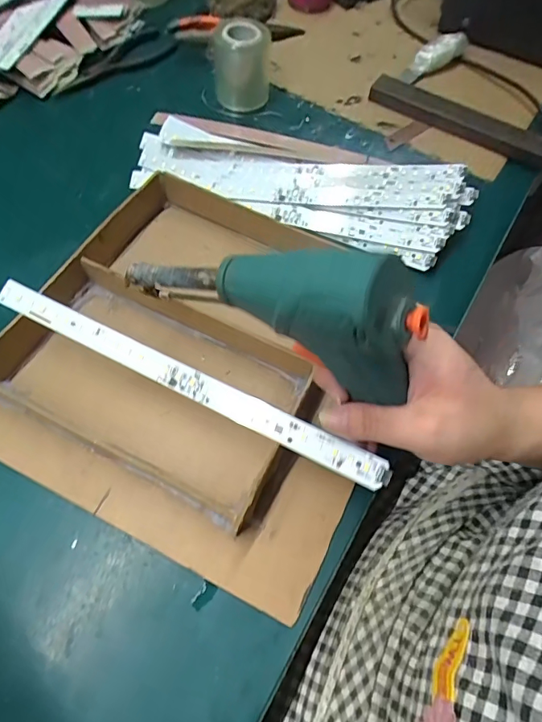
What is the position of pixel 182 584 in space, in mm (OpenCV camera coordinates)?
(-53, 133, 270)

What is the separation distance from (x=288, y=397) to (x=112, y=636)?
18.1 centimetres

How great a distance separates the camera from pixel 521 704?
0.154 m

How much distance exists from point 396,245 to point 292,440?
0.213 m

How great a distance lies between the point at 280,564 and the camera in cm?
27.5

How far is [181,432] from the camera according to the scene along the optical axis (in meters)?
0.305

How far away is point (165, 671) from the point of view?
0.824 ft

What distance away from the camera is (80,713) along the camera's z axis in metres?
0.241

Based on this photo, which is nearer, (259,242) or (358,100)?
(259,242)

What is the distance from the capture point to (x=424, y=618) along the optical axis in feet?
0.882

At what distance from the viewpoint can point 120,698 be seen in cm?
24.5

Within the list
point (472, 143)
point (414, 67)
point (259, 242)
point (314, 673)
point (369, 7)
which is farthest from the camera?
point (369, 7)

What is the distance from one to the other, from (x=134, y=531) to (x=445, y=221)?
34.4 cm

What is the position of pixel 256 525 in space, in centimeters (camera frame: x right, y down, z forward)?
(-0.9, 10.4, 28.6)

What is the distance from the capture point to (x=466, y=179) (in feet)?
1.322

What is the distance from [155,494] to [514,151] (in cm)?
47.5

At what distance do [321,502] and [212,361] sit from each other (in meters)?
0.128

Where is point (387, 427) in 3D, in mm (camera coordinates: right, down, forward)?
(62, 35, 240)

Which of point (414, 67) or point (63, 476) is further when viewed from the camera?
point (414, 67)

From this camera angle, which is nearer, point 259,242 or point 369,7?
point 259,242

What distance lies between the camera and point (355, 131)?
0.488 meters

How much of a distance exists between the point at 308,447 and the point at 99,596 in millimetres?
151

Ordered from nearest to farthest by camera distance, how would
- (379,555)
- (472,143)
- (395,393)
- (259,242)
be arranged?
(395,393) → (379,555) → (259,242) → (472,143)
